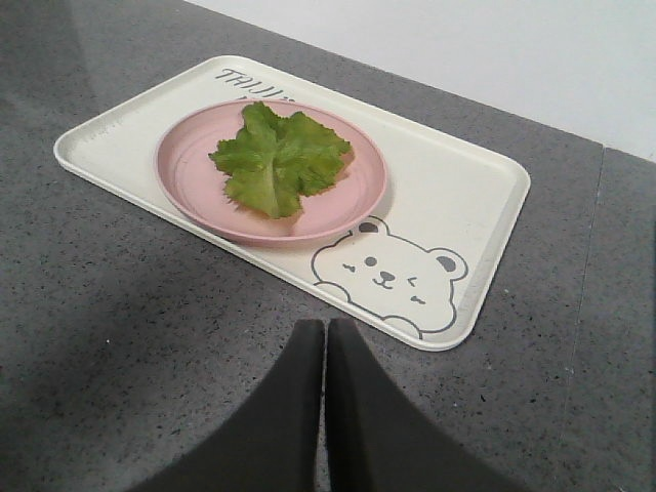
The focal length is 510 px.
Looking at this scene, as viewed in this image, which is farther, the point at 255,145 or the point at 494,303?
the point at 255,145

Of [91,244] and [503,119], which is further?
[503,119]

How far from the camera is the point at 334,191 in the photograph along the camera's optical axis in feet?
1.492

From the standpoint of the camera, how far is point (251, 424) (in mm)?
74

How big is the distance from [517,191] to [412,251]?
15.1 cm

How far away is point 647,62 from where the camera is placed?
1.756 feet

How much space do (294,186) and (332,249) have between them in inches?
2.74

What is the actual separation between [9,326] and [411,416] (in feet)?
1.054

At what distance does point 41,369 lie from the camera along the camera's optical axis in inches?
11.86

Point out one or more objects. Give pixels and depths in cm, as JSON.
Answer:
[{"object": "round pink plate", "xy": [195, 175], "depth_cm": 44.2}, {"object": "cream tray", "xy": [460, 195], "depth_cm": 48.3}, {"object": "vegetables", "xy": [280, 158], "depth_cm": 44.8}]

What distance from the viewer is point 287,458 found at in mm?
65

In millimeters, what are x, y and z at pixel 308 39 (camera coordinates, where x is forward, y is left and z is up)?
(693, 27, 258)

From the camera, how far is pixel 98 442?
27.6 centimetres

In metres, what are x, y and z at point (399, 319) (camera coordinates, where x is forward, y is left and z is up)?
(0.364, -0.051, -0.065)

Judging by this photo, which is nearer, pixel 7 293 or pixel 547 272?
pixel 7 293

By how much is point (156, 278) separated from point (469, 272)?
0.792 ft

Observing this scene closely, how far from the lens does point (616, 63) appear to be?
1.799ft

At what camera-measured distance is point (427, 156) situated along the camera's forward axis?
0.526 metres
